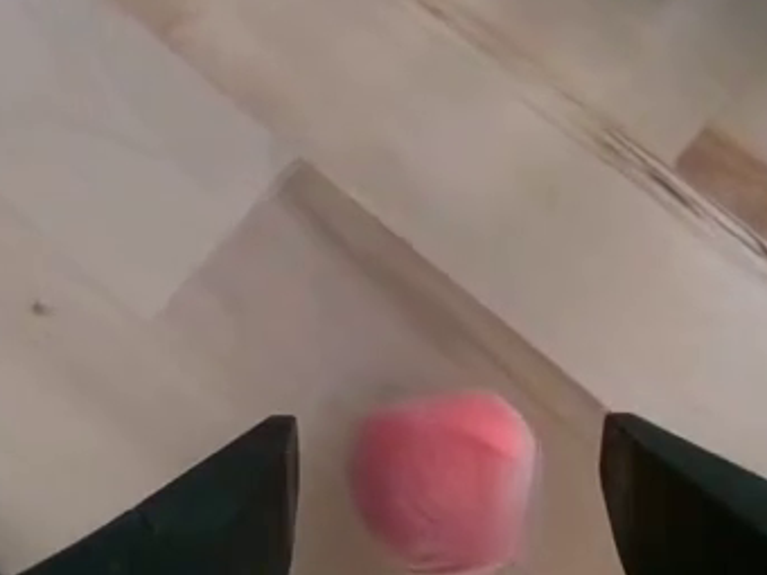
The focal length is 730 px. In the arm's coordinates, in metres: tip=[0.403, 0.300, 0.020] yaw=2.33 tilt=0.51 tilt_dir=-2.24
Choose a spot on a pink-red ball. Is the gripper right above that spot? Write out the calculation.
Pink-red ball: pixel (443, 479)
Going straight down, the gripper lands at: (461, 444)
Error right in the image ≈ -0.002 m
Error up in the image ≈ -0.005 m
Image right, in the arm's axes = (cos(yaw), sin(yaw)) = (cos(2.33), sin(2.33)) = (-0.688, 0.725)
Image up, in the arm's axes = (-sin(yaw), cos(yaw)) = (-0.725, -0.688)
Move = error right × image right + error up × image up = -0.002 × (-0.688, 0.725) + (-0.005) × (-0.725, -0.688) = (0.005, 0.002) m
New position = tip + move = (0.403, 0.300) + (0.005, 0.002) = (0.408, 0.302) m
Distance to move = √(0.005² + 0.002²) = 0.005 m
Lined up (within 0.02 m)? 0.005 < 0.02, so yes
